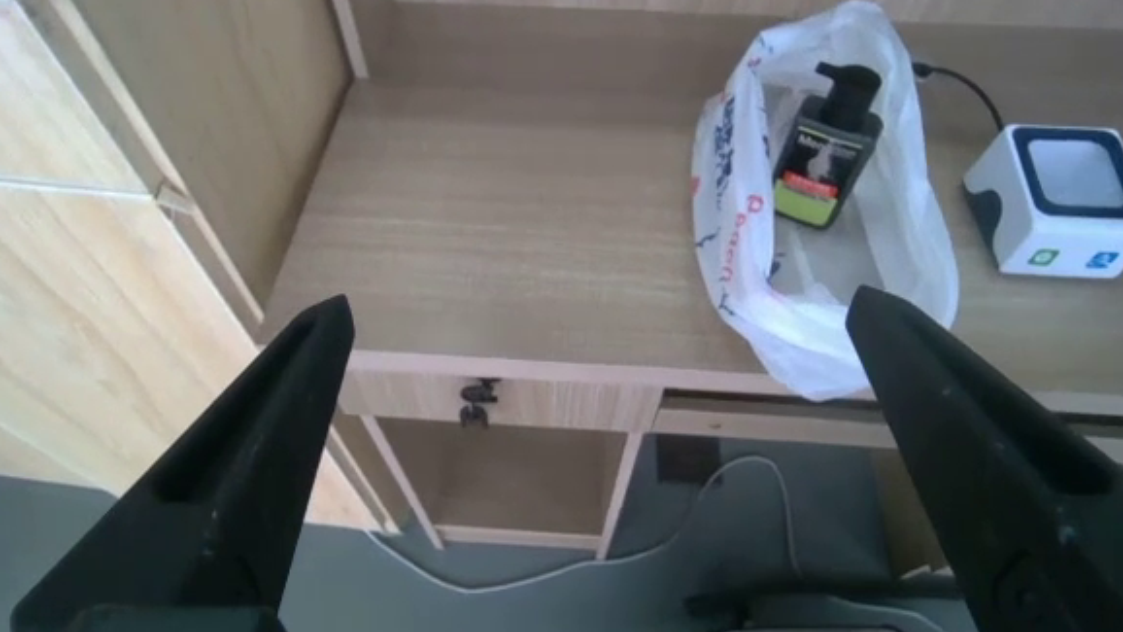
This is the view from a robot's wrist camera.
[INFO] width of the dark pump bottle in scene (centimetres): 6
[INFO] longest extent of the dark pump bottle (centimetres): 13
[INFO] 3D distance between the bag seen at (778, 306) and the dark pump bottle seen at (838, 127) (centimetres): 17
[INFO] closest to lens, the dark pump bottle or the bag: bag
